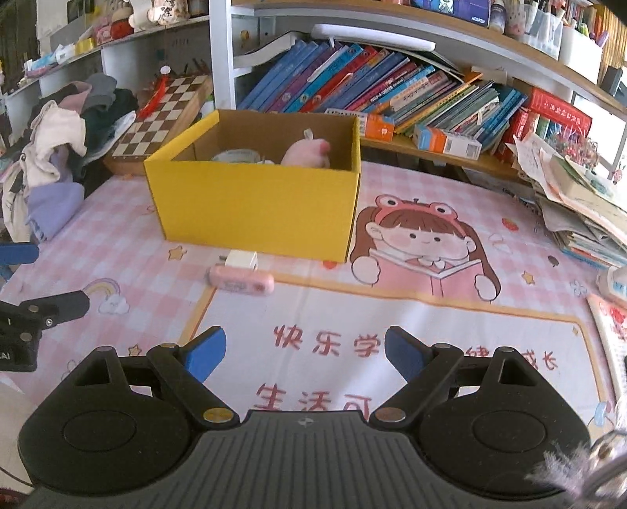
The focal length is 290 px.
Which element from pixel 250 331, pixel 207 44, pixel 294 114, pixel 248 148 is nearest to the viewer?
pixel 250 331

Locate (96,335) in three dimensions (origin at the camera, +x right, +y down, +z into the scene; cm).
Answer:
(-22.5, 8.1, 25.1)

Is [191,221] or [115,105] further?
[115,105]

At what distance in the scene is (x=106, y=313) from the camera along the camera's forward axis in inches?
10.73

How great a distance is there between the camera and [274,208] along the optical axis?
0.986 feet

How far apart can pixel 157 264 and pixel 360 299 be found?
0.805ft

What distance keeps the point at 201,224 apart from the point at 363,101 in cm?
44.4

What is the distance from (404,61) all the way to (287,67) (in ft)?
0.817

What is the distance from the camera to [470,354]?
0.253 m

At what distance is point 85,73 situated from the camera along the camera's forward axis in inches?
29.33

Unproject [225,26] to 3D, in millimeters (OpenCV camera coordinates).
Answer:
(-150, -449, 409)

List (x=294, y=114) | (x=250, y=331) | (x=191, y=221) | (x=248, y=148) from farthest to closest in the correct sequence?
(x=248, y=148)
(x=294, y=114)
(x=191, y=221)
(x=250, y=331)

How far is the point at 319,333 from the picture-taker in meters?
0.274

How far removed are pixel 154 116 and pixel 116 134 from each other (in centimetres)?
9.8

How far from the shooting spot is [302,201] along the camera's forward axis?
28.9cm

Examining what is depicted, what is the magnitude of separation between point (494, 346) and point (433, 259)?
0.139 meters

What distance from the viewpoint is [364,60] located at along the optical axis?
1.605ft

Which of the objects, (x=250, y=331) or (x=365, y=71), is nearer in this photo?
(x=250, y=331)

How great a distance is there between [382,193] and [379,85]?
0.852 feet

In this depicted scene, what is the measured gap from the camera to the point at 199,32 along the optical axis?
647 millimetres

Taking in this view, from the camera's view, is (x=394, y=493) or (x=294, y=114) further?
(x=294, y=114)

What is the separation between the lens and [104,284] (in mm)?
303

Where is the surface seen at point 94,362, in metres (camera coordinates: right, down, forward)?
(-0.061, 0.030, 0.066)
